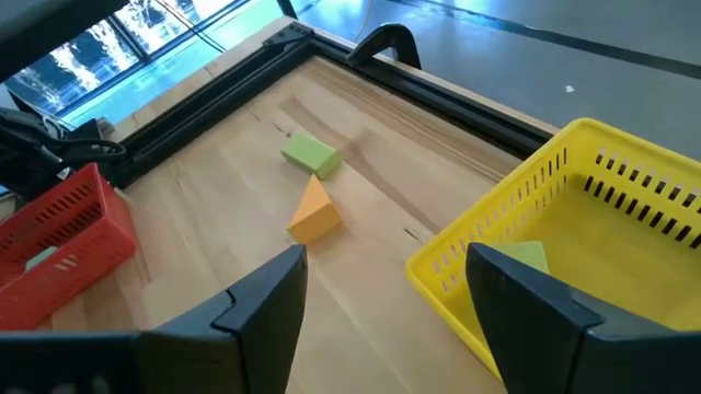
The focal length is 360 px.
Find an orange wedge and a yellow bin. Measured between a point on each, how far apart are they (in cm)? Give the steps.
Orange wedge: at (315, 211), depth ≈ 28.9 cm
Yellow bin: at (570, 219), depth ≈ 24.5 cm
Gap in the image plane ≈ 18.1 cm
Depth gap = 28.9 − 24.5 = 4.4 cm
Straight-line distance = √(gap in the image plane² + depth gap²) = √(18.1² + 4.4²) = 18.6 cm
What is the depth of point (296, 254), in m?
0.096
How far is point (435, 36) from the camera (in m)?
2.111
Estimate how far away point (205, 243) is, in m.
0.345
